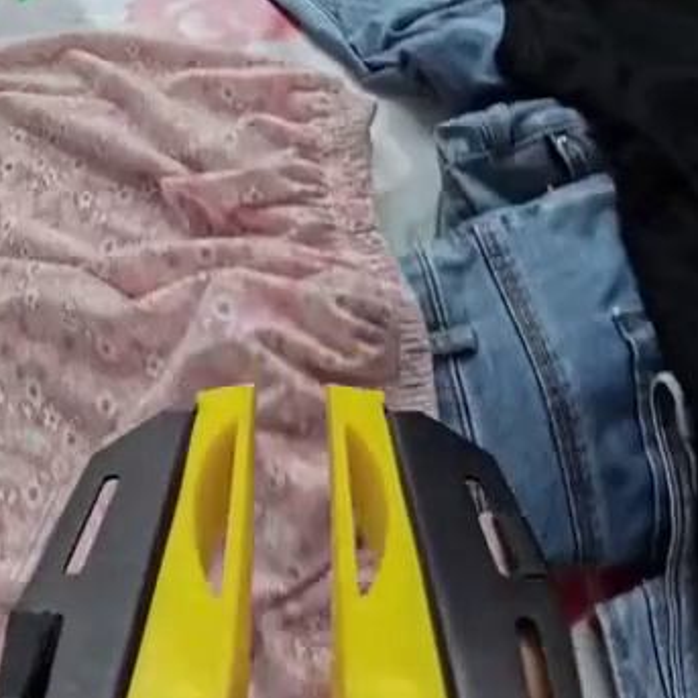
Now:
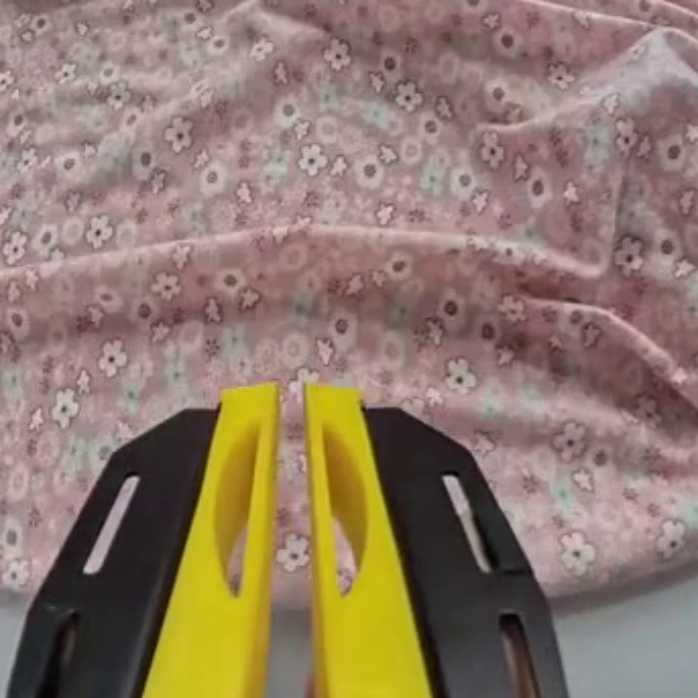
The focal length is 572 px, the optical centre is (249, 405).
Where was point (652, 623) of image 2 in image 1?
out of view
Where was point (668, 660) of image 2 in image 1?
out of view
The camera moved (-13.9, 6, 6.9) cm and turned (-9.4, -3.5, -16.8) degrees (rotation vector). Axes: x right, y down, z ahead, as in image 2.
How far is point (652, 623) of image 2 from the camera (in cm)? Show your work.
Match in image 1: out of view, so can't triangulate
Depth by eye ≈ 16.6 cm
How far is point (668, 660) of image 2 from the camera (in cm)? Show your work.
Match in image 1: out of view, so can't triangulate
Depth by eye ≈ 16.2 cm
